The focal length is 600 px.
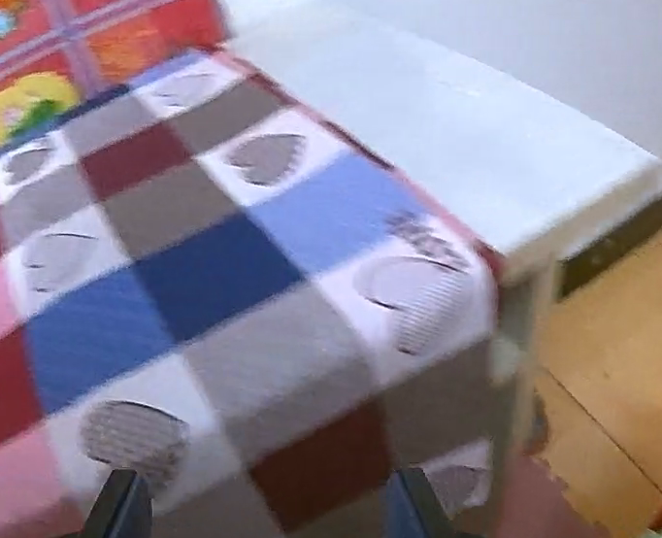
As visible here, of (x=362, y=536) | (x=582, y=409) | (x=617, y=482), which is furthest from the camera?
(x=582, y=409)

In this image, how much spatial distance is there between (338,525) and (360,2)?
53.4 cm

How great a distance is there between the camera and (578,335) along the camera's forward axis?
1.154m

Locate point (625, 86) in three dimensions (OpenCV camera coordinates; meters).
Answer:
(0.533, -0.336, 0.955)

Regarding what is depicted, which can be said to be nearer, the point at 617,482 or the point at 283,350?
the point at 283,350

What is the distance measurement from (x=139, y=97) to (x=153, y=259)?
0.754 feet

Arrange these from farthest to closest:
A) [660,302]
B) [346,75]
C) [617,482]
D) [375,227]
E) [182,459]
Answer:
1. [660,302]
2. [617,482]
3. [346,75]
4. [375,227]
5. [182,459]

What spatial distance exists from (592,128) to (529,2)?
19.07 inches

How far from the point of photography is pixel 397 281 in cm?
28.5

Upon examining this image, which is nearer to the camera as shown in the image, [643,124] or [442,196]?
[442,196]

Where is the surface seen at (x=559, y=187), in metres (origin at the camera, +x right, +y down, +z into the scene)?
(0.129, -0.047, 0.319)

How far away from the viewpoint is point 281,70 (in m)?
0.473

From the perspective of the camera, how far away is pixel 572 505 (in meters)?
0.909

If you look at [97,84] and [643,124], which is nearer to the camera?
[97,84]

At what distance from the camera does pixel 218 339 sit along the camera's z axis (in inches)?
10.88

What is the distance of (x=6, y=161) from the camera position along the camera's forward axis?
462mm

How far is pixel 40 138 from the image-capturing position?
1.572ft

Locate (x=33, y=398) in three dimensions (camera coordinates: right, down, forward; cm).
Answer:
(-14.8, 6.3, 26.8)

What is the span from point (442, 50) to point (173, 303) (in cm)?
30.8

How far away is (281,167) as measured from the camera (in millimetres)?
368

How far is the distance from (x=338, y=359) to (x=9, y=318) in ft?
0.650

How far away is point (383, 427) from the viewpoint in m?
0.301

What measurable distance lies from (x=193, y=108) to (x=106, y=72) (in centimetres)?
14.0
